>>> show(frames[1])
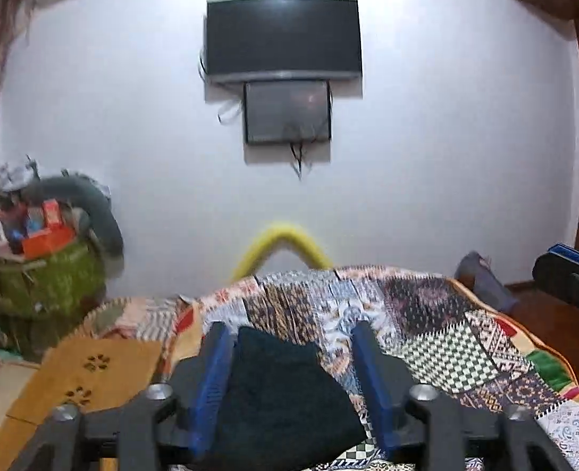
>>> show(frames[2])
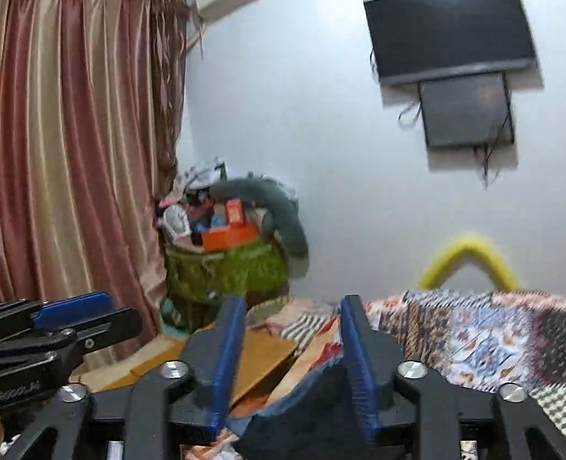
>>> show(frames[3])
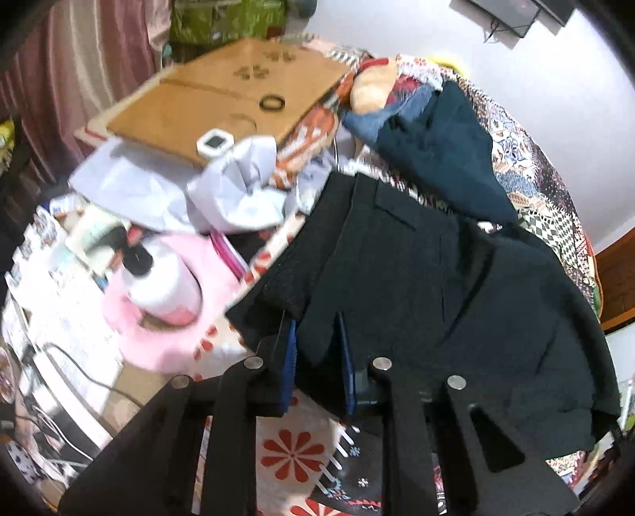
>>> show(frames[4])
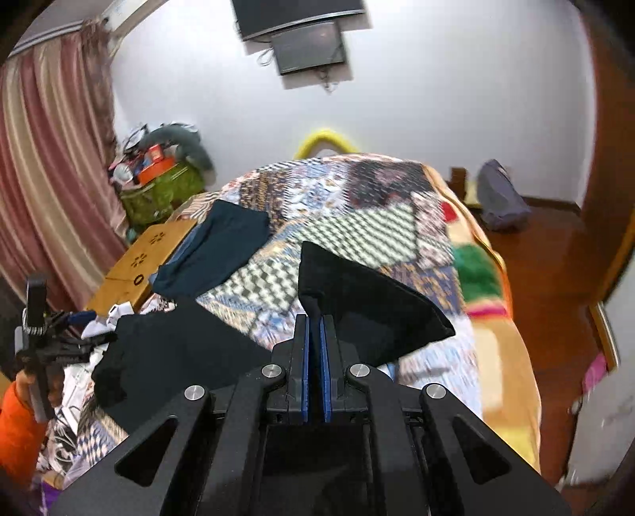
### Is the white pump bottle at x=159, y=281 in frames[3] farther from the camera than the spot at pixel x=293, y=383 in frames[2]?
No

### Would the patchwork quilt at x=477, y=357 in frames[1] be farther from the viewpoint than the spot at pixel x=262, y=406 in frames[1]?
Yes

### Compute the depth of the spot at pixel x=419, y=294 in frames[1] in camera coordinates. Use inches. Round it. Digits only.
33

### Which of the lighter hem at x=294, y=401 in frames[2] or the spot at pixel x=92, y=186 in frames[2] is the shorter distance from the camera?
lighter hem at x=294, y=401 in frames[2]

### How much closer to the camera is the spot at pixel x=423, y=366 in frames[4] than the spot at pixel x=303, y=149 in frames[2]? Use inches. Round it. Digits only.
60

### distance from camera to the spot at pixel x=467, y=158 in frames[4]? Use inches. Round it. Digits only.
49

